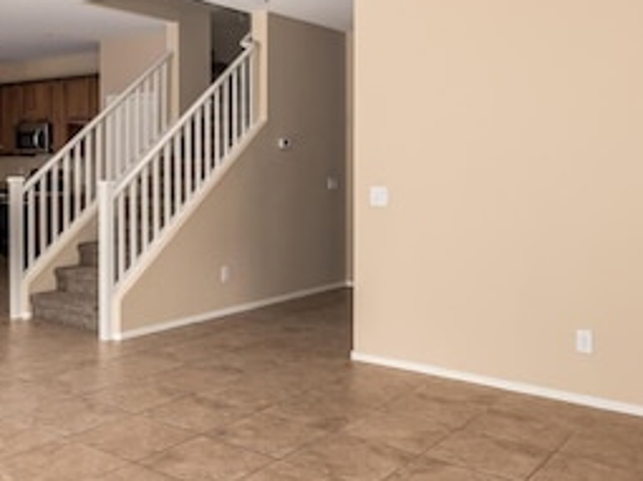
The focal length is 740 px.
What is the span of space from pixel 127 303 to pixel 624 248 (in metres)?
3.23

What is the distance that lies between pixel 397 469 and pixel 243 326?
8.85 feet

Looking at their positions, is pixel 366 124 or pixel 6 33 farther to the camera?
pixel 6 33

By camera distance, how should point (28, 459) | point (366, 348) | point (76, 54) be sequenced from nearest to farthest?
point (28, 459) < point (366, 348) < point (76, 54)

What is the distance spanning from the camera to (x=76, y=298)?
5671 millimetres

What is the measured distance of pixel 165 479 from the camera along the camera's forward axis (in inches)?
121

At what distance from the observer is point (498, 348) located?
4516 mm

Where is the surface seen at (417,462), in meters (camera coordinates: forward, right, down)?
(3.41, 0.39, 0.94)

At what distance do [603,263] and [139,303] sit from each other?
310 centimetres

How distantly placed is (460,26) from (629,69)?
37.6 inches

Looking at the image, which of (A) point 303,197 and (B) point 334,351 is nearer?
(B) point 334,351

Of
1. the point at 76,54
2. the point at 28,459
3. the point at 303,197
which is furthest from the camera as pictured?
the point at 76,54

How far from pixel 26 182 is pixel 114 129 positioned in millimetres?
1152

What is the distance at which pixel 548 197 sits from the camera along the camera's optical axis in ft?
14.0

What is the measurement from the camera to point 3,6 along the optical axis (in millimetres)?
6147

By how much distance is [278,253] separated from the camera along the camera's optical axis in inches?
265

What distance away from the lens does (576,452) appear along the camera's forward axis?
11.9 feet

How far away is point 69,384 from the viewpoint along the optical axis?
4.22m

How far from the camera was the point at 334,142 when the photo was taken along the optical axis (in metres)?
7.34

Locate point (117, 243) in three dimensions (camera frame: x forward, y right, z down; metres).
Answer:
(5.32, -1.53, 0.01)

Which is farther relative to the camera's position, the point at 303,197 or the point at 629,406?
the point at 303,197

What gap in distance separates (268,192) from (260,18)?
154 centimetres

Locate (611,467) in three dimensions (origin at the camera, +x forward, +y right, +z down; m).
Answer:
(3.47, 1.20, 0.94)
